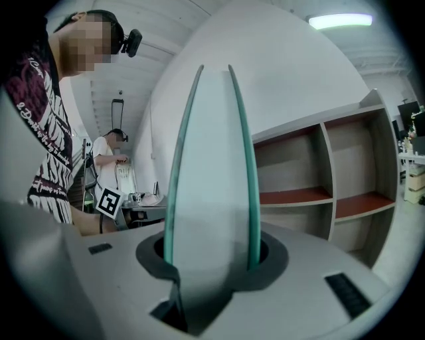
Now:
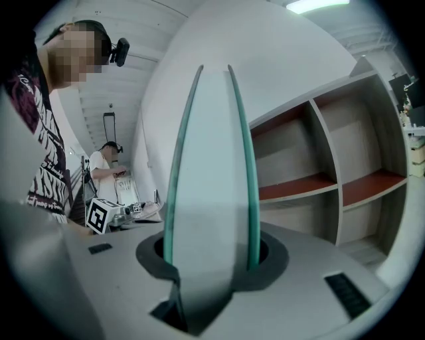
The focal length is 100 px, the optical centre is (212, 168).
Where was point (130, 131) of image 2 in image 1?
[136, 120]
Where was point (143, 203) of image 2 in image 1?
[143, 193]
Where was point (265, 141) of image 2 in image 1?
[273, 151]
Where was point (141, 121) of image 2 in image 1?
[150, 111]
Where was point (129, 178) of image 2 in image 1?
[128, 167]
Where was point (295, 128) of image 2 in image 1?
[301, 143]
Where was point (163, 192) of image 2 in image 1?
[163, 184]
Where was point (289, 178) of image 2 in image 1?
[290, 188]
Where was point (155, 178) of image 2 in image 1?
[157, 170]
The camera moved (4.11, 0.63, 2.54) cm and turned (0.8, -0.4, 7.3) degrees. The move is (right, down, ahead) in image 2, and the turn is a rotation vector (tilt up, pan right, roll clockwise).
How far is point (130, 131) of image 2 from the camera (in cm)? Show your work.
In image 1: (136, 120)
Lens distortion: too large to triangulate
Estimated depth ≈ 195.2 cm
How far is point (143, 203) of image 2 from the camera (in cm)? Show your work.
In image 1: (143, 193)
Lens distortion: too large to triangulate
Estimated depth ≈ 103.0 cm
